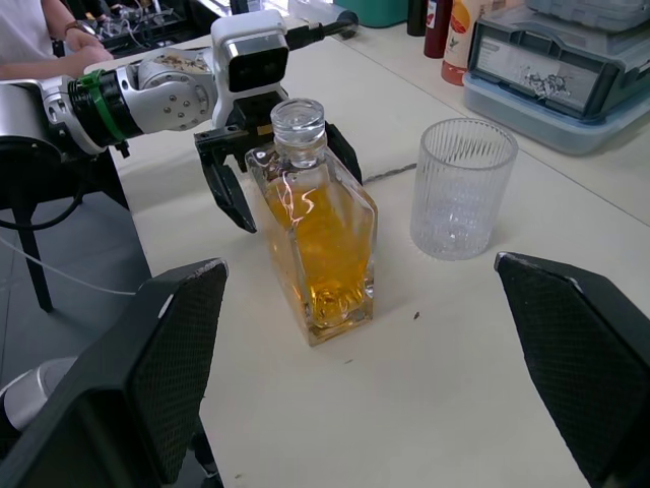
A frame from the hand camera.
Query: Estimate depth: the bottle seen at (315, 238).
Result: about 223 millimetres
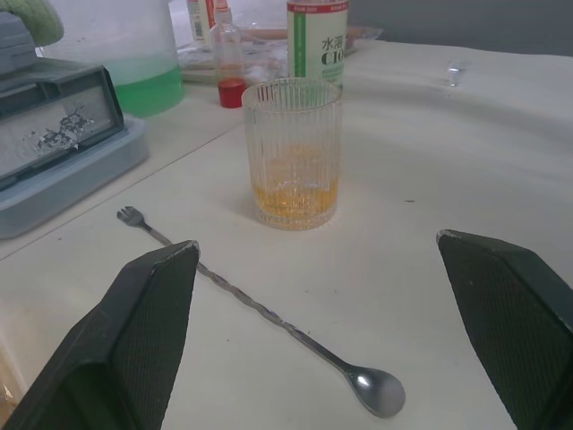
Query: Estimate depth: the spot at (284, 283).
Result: about 226 millimetres
